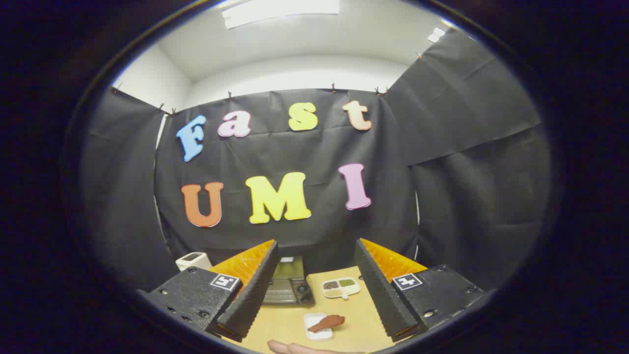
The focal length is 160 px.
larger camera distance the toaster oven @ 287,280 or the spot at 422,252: the spot at 422,252
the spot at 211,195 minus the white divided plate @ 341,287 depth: 249mm
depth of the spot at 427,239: 762mm
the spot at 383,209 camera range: 909mm
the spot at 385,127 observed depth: 1006mm
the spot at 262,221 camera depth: 811mm
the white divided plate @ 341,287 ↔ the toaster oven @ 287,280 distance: 290mm
